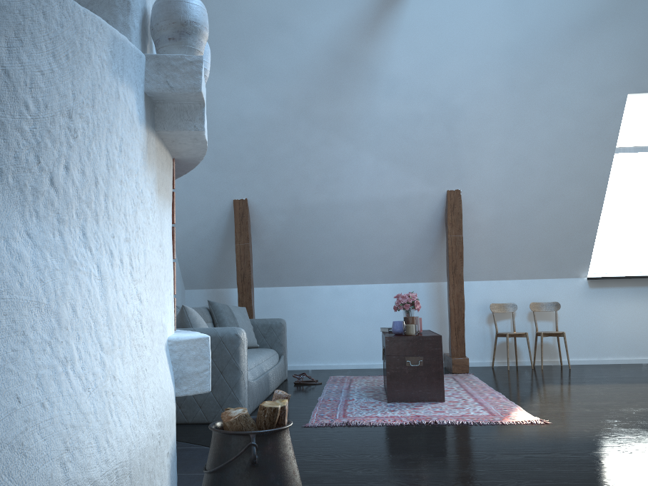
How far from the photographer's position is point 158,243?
2.15m

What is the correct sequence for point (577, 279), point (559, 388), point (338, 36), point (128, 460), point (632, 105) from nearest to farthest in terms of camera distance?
point (128, 460) < point (559, 388) < point (338, 36) < point (632, 105) < point (577, 279)

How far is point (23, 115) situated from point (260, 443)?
4.58 ft

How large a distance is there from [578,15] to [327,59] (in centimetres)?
219

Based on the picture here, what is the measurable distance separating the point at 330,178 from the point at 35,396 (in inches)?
210

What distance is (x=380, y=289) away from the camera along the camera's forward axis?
23.8ft

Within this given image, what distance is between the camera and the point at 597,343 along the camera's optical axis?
7046mm

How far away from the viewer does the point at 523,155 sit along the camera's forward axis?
627 centimetres

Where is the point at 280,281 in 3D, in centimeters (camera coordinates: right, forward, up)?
(-50, 728, -44)

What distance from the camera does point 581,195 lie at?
651 cm

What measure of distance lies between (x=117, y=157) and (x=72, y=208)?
11.2 inches

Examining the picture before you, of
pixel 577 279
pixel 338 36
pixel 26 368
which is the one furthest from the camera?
pixel 577 279

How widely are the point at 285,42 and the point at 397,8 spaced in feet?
3.36

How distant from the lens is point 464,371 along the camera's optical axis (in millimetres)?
6506

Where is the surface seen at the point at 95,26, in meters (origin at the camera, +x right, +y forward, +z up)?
(-0.64, 1.76, 0.61)

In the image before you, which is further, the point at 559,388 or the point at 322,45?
the point at 322,45

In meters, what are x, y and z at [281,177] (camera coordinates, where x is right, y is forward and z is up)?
(-0.44, 6.48, 0.67)

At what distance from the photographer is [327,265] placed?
7128mm

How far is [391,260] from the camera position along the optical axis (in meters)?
7.06

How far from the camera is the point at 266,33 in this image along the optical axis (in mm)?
5631

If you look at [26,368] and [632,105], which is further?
[632,105]

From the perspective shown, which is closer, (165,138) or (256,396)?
(165,138)

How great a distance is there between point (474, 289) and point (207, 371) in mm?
5350
